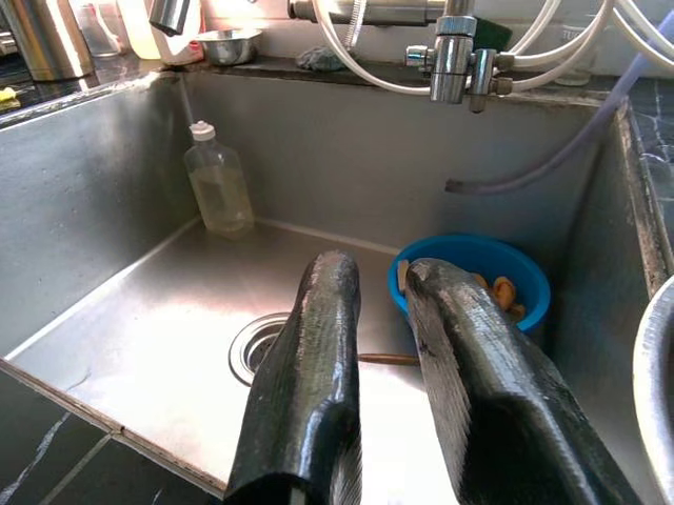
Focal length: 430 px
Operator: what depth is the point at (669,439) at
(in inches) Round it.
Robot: 3in
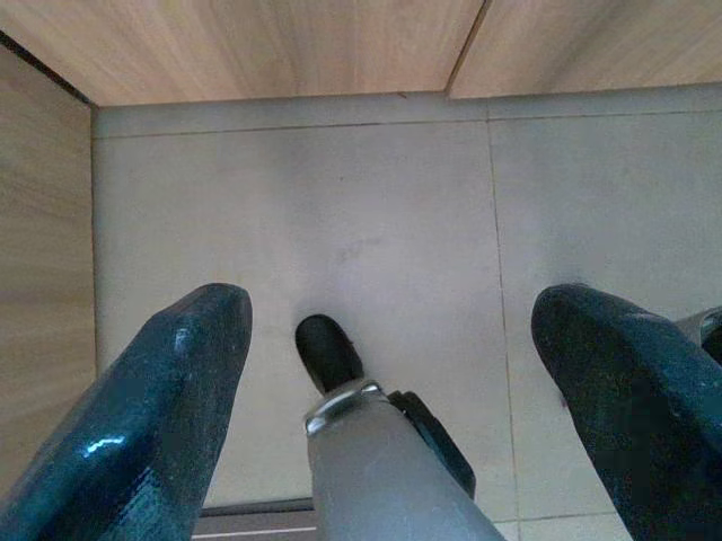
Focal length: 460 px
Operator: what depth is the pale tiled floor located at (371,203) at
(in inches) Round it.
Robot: 26in
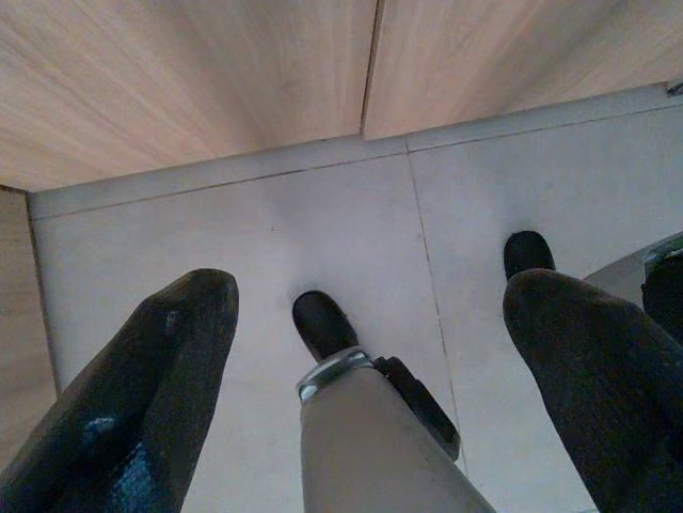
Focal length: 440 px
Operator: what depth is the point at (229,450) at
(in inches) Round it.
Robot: 25in
